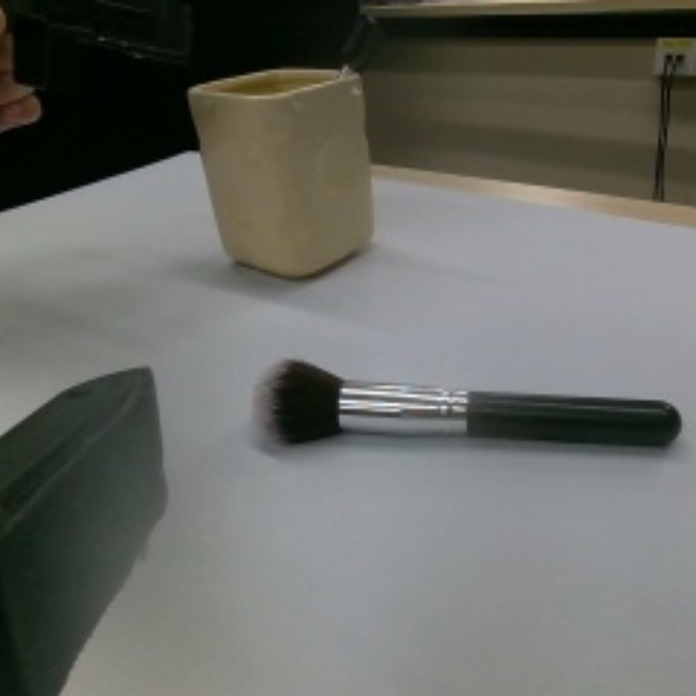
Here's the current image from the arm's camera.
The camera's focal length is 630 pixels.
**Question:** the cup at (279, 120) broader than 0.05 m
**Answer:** yes

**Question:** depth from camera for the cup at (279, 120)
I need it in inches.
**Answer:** ~13.1 in

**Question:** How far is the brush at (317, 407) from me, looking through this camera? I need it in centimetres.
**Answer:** ~24.8 cm

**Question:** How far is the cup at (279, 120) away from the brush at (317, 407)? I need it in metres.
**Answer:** ~0.169 m

